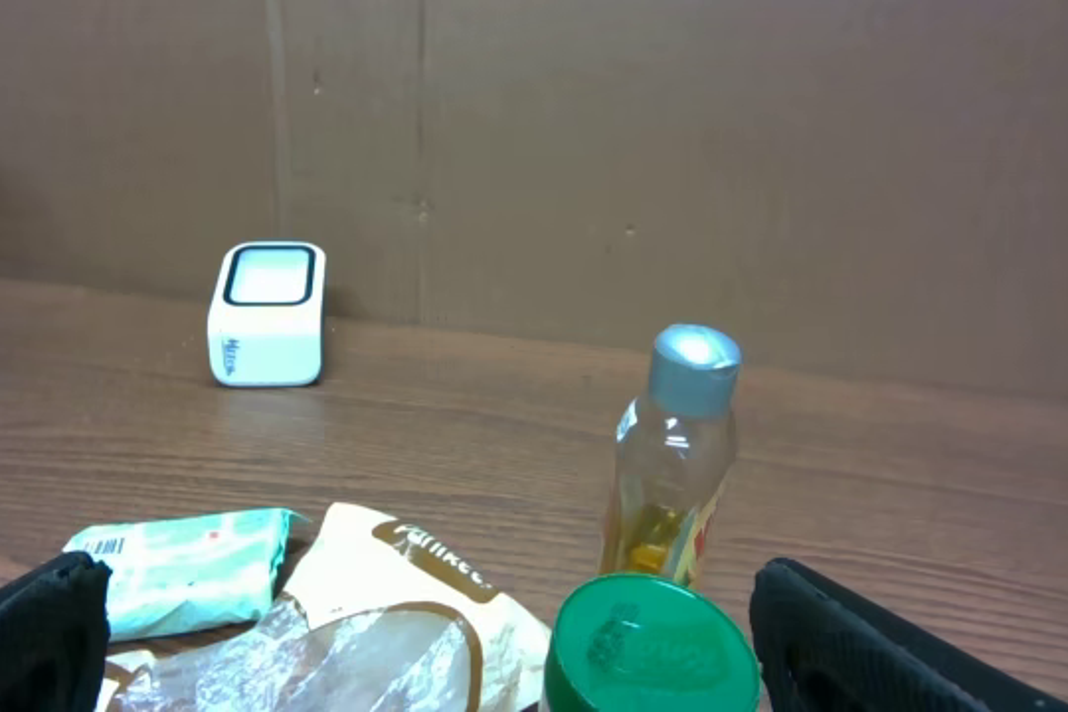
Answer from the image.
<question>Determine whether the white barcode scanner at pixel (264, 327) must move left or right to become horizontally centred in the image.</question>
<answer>right</answer>
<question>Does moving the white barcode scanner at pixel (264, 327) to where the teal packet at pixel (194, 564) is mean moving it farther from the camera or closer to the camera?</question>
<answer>closer</answer>
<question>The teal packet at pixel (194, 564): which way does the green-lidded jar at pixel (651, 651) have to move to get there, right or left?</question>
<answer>left</answer>
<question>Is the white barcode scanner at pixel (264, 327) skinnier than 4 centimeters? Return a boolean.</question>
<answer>false</answer>
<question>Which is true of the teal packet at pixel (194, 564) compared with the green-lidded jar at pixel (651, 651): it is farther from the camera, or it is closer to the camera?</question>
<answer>farther</answer>
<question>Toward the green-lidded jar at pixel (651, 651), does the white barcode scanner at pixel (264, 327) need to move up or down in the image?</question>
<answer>down</answer>
